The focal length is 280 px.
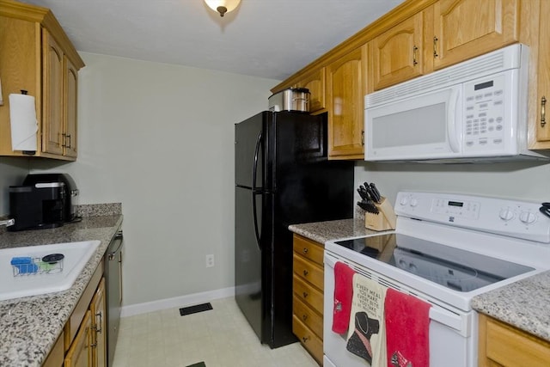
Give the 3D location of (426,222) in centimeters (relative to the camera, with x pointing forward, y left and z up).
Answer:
(166, -90, -23)

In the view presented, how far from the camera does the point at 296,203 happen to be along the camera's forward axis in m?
2.02

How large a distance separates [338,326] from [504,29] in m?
1.48

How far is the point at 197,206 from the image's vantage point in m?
2.65

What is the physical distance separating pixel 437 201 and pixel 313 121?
98 centimetres

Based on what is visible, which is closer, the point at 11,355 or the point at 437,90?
the point at 11,355

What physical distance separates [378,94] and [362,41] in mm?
395

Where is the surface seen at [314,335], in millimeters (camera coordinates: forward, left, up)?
(1769, -248, -963)

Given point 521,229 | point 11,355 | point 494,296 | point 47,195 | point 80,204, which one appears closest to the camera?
point 11,355

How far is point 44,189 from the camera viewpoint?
1.83m

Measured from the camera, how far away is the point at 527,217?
121 centimetres

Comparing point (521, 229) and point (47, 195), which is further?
point (47, 195)

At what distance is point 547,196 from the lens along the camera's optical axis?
1.23 m

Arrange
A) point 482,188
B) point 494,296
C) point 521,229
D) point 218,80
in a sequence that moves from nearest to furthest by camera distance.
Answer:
point 494,296 < point 521,229 < point 482,188 < point 218,80

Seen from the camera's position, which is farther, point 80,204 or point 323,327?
point 80,204

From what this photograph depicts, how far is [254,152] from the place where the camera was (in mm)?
2061

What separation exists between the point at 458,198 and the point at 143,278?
2.49 metres

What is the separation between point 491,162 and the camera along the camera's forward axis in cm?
143

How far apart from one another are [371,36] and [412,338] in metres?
1.59

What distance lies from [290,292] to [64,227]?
164 centimetres

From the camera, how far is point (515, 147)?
3.43 feet

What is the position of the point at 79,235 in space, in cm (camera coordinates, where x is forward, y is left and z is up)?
(167, 117, -31)

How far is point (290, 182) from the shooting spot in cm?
198
